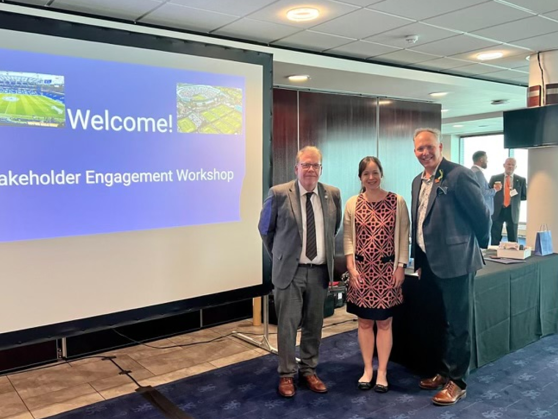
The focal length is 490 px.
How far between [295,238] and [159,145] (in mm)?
1214

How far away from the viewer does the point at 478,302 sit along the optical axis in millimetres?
3589

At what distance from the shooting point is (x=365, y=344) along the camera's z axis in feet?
11.1

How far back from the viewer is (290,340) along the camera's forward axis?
325 centimetres

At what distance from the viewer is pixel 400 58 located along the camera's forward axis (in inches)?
197

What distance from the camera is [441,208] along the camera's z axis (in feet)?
10.1

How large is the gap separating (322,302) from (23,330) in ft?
6.38

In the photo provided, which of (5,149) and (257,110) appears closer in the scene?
(5,149)

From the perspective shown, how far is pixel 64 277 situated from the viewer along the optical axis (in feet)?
10.3

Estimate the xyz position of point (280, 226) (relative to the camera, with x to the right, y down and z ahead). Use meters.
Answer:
(0.01, 0.12, 3.23)

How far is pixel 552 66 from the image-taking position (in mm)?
4813

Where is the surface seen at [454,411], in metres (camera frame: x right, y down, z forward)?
(1.08, 1.25, 3.05)

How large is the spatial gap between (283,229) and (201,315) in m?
1.97

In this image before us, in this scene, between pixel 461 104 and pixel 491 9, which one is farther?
pixel 461 104

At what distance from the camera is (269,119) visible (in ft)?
13.4

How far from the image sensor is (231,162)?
12.7ft

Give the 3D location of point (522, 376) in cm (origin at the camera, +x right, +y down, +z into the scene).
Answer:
(175, 120, 356)

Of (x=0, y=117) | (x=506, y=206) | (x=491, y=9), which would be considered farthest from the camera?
(x=506, y=206)

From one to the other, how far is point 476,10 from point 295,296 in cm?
240

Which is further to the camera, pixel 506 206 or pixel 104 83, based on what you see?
pixel 506 206

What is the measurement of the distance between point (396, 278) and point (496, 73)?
392 cm

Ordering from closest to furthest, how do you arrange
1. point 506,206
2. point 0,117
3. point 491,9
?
point 0,117, point 491,9, point 506,206

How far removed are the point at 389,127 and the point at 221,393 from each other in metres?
4.61
